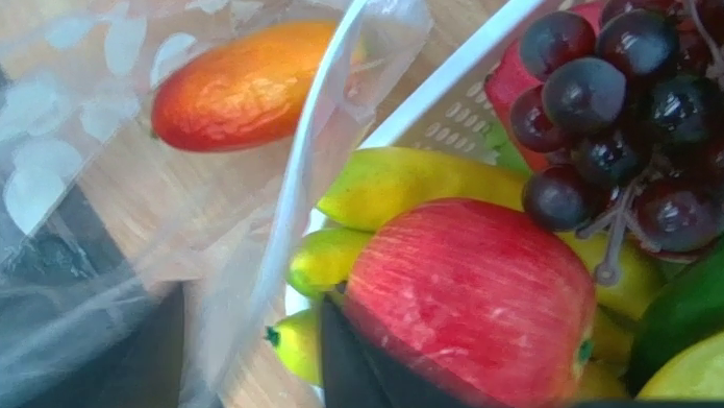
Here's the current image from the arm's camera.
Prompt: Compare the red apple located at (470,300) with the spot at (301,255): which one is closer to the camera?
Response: The red apple located at (470,300) is closest.

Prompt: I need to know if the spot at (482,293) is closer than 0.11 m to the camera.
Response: No.

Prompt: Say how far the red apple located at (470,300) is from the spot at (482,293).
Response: Just about 4 mm.

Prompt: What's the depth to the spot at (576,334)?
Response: Depth: 208 mm.

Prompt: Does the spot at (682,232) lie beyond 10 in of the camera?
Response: No.

